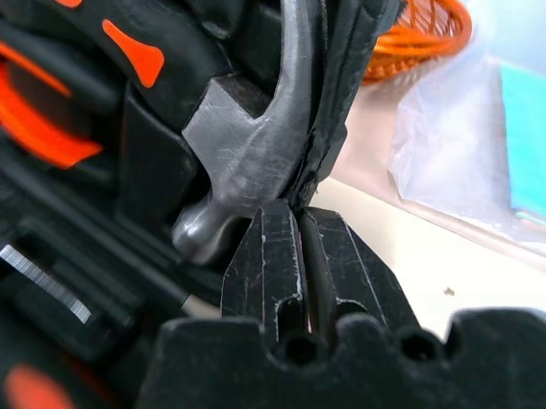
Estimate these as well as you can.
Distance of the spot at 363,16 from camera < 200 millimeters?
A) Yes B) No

A)

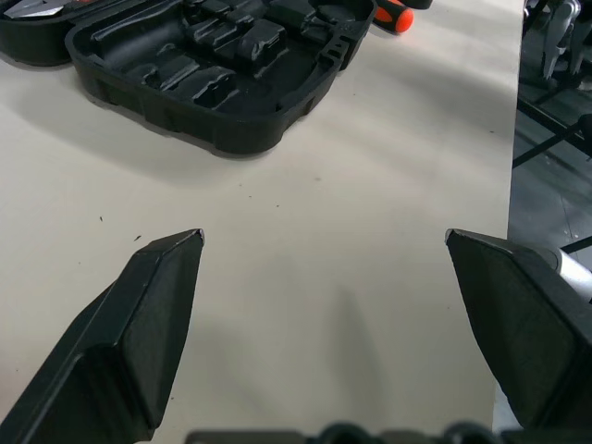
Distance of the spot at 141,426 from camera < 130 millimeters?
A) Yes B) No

A)

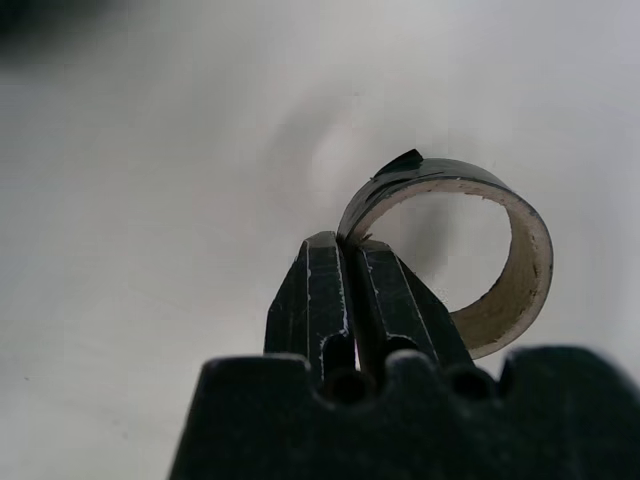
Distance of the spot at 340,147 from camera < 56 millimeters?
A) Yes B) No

B)

